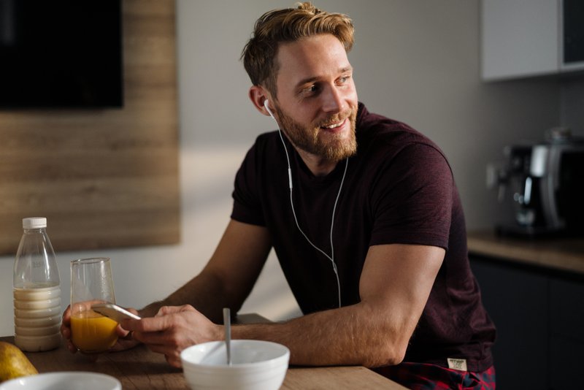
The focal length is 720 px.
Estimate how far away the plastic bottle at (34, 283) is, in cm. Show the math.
Opposite edges: (34, 217), (39, 351)
Actual span: about 25.4 cm
Span in the image = sqrt((39 - 34)^2 + (351 - 217)^2) = 134 px
Distance = focal length * actual span / span in the image = 720 * 25.4 / 134 = 136.5 cm
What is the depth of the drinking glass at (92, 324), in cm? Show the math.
Opposite edges: (92, 257), (95, 352)
Actual span: about 16.9 cm
Span in the image = sqrt((95 - 92)^2 + (352 - 257)^2) = 95 px
Distance = focal length * actual span / span in the image = 720 * 16.9 / 95 = 128.1 cm
